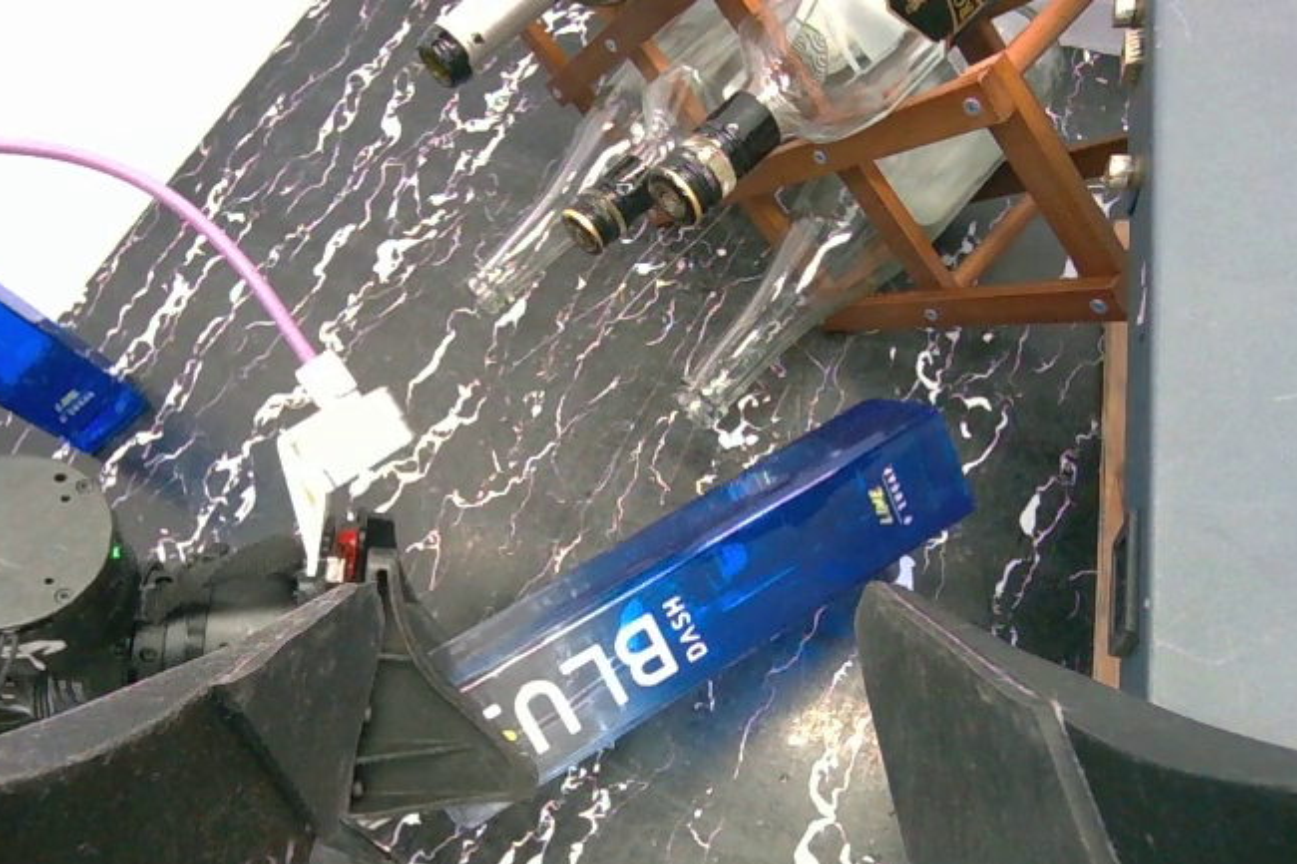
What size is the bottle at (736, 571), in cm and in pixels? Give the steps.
True span ~ 24.0 cm
Endpoints: (486, 717), (952, 447)
Span in pixels = sqrt((952 - 486)**2 + (717 - 447)**2) = 539 px
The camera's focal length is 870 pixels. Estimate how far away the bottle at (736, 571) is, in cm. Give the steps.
Distance from the camera = focal length * true span / span in pixels = 870 * 24.0 / 539 = 38.7 cm
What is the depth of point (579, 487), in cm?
56.4
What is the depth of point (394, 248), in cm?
68.0
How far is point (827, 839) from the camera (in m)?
0.454
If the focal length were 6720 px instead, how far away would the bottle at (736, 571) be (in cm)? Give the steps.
Distance from the camera = focal length * true span / span in pixels = 6720 * 24.0 / 539 = 299.2 cm
